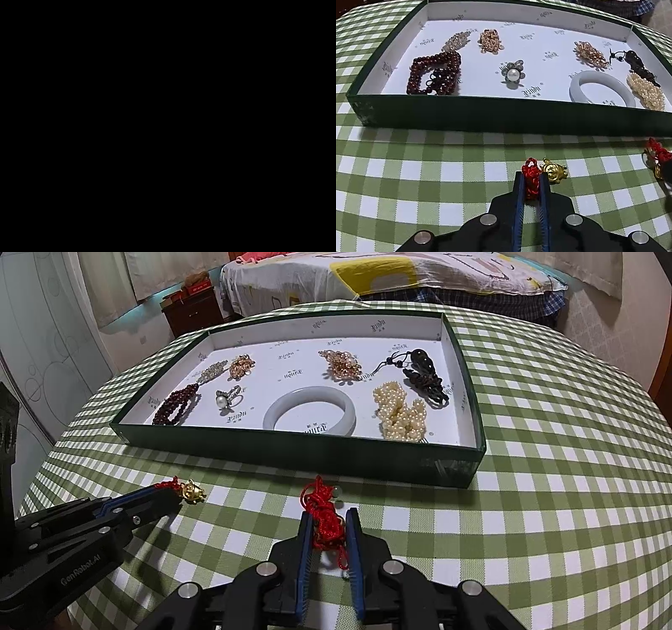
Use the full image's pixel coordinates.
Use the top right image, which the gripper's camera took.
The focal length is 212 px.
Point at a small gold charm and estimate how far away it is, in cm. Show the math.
Location: (554, 171)
Opposite edges: (547, 158), (561, 180)
Span in pixels = sqrt((561 - 547)^2 + (180 - 158)^2) = 26 px
Actual span ≈ 1.8 cm
Depth = focal length * actual span / span in pixels = 212 * 1.8 / 26 = 14.7 cm
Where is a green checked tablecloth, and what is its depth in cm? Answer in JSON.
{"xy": [360, 180], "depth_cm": 10.6}
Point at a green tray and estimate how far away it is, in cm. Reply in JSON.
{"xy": [525, 118], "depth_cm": 14.3}
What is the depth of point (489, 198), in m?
0.122
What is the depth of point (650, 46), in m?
0.262
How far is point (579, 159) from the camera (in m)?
0.152
